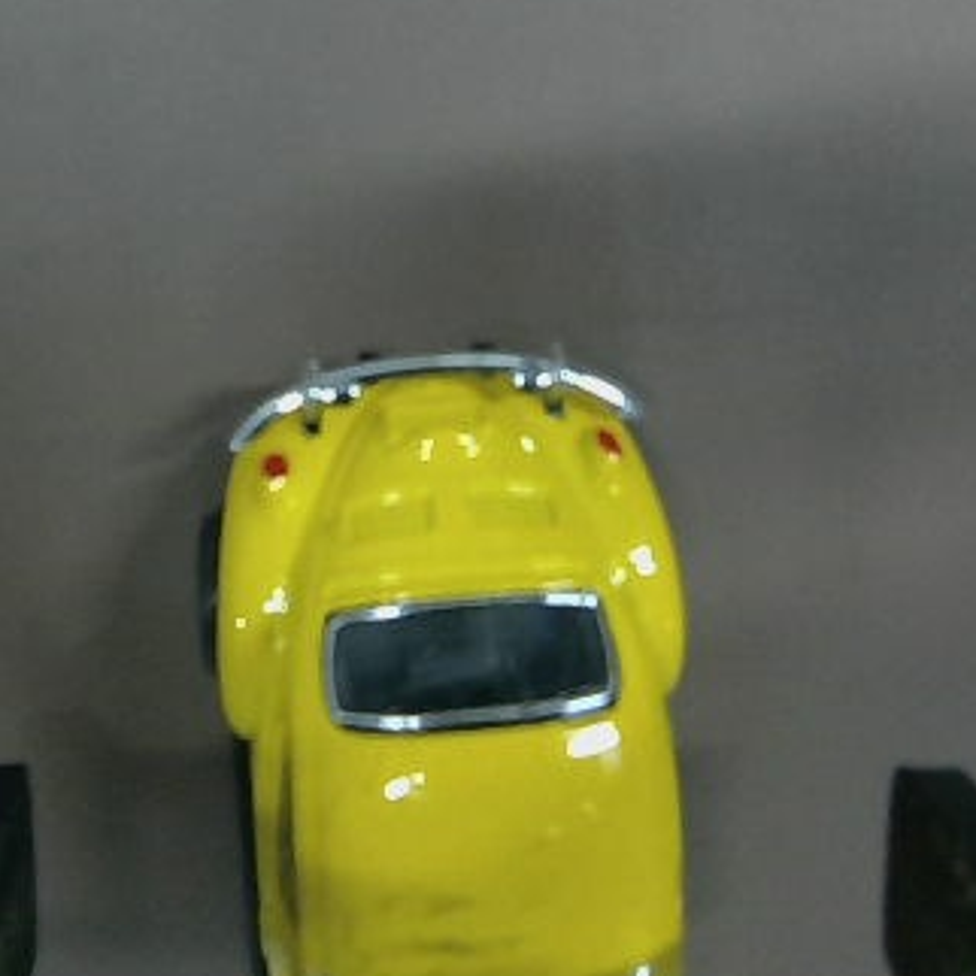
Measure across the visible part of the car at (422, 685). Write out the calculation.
True span ≈ 4.2 cm
Edges: (219, 685), (674, 685)
Span in the image = 674 - 219 = 455 px
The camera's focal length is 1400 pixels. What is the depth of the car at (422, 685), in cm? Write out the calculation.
Depth = focal length * true span / span in the image = 1400 * 4.2 / 455 = 12.9 cm
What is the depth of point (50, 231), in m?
0.146
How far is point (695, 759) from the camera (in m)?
0.161
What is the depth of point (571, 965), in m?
0.121
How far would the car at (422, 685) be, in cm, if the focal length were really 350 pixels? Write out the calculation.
Depth = focal length * true span / span in the image = 350 * 4.2 / 455 = 3.2 cm
